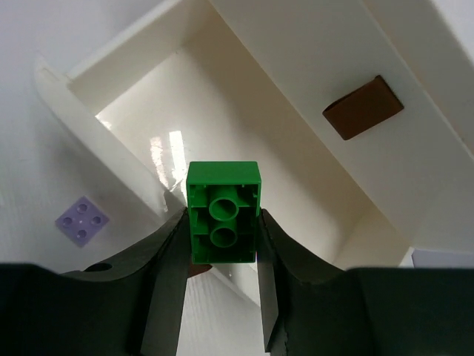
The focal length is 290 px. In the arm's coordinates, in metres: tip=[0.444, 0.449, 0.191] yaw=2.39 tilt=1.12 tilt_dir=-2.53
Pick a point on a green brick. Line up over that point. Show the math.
Green brick: at (223, 188)
Spot straight below the gripper: (224, 214)
Offset right in the picture ≈ -0.009 m
Offset up in the picture ≈ 0.009 m
Picture right, in the arm's axes = (cos(yaw), sin(yaw)) = (cos(2.39), sin(2.39)) = (-0.731, 0.683)
Picture up, in the arm's axes = (-sin(yaw), cos(yaw)) = (-0.683, -0.731)
Move = offset right × picture right + offset up × picture up = -0.009 × (-0.731, 0.683) + 0.009 × (-0.683, -0.731) = (0.000, -0.013) m
Goal = tip + move = (0.444, 0.449) + (0.000, -0.013) = (0.444, 0.436) m
Distance to move = √(0.000² + (-0.013)²) = 0.013 m
Lined up before the move (within 0.02 m)? 0.013 < 0.02, so yes
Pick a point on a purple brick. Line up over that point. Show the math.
Purple brick: at (83, 220)
Spot straight below the gripper: (224, 214)
Offset right in the picture ≈ -0.076 m
Offset up in the picture ≈ 0.001 m
Picture right, in the arm's axes = (cos(yaw), sin(yaw)) = (cos(2.39), sin(2.39)) = (-0.731, 0.683)
Picture up, in the arm's axes = (-sin(yaw), cos(yaw)) = (-0.683, -0.731)
Move = offset right × picture right + offset up × picture up = -0.076 × (-0.731, 0.683) + 0.001 × (-0.683, -0.731) = (0.055, -0.053) m
Goal = tip + move = (0.444, 0.449) + (0.055, -0.053) = (0.499, 0.396) m
Distance to move = √(0.055² + (-0.053)²) = 0.076 m
Lined up before the move (within 0.02 m)? 0.076 ≥ 0.02, so no
